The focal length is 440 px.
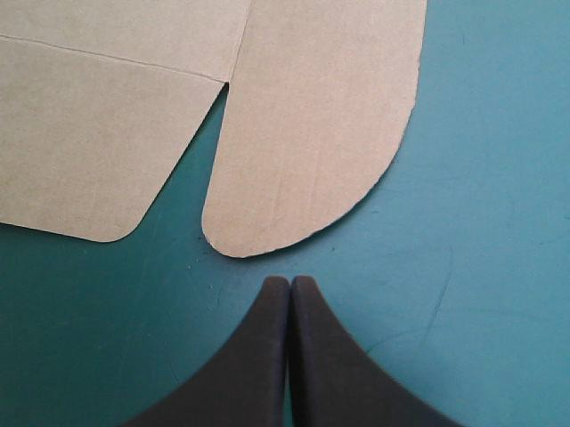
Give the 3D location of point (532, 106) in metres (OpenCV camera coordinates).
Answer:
(0.126, -0.044, 0.225)

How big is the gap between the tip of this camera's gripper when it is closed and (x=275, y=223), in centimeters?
9.0

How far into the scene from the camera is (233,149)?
22.2cm

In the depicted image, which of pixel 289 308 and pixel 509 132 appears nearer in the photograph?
pixel 289 308

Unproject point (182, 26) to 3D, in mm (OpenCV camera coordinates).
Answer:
(-55, -90, 239)

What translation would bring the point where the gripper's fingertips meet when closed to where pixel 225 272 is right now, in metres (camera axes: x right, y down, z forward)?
(-0.029, 0.005, 0.085)

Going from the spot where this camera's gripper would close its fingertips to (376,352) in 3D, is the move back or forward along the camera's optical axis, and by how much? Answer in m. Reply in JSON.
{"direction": "forward", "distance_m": 0.073}

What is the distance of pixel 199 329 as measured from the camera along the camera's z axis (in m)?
0.200

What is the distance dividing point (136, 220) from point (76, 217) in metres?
0.030

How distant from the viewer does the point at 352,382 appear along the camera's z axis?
72mm

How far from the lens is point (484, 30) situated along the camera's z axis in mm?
240

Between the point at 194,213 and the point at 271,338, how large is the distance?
13.7 centimetres

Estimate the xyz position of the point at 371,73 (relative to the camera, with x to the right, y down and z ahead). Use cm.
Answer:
(4.6, -6.3, 23.2)

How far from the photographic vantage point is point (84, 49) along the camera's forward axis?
236 mm

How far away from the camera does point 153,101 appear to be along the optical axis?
227mm

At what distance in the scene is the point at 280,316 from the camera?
0.312ft

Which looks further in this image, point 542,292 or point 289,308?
point 542,292

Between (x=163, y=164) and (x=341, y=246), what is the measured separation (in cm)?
9.6

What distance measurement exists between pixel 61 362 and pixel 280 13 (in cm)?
20.5

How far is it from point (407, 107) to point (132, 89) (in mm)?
142

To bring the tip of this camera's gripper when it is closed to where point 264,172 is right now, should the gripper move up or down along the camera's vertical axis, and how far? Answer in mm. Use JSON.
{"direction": "up", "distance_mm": 42}

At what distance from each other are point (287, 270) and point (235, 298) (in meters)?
0.027

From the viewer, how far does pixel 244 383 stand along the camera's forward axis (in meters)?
0.070

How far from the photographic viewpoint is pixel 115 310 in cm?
20.4

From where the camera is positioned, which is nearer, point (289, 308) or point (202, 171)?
point (289, 308)
